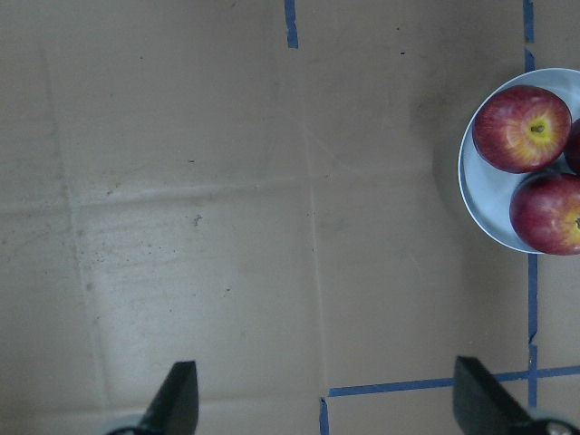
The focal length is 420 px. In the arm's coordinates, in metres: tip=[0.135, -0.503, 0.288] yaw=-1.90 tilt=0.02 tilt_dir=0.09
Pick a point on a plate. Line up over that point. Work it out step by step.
Plate: pixel (486, 186)
Spot straight below the gripper: (306, 251)
Offset right in the image ≈ 0.187 m
Offset up in the image ≈ 0.066 m
Image right, in the arm's axes = (cos(yaw), sin(yaw)) = (cos(-1.90), sin(-1.90)) = (-0.323, -0.946)
Image up, in the arm's axes = (-sin(yaw), cos(yaw)) = (0.946, -0.323)
Move = offset right × image right + offset up × image up = 0.187 × (-0.323, -0.946) + 0.066 × (0.946, -0.323) = (0.002, -0.198) m
Goal = tip + move = (0.135, -0.503) + (0.002, -0.198) = (0.137, -0.701) m
Distance to move = √(0.002² + (-0.198)²) = 0.198 m
Lined up to begin with (within 0.02 m)? 0.198 ≥ 0.02, so no
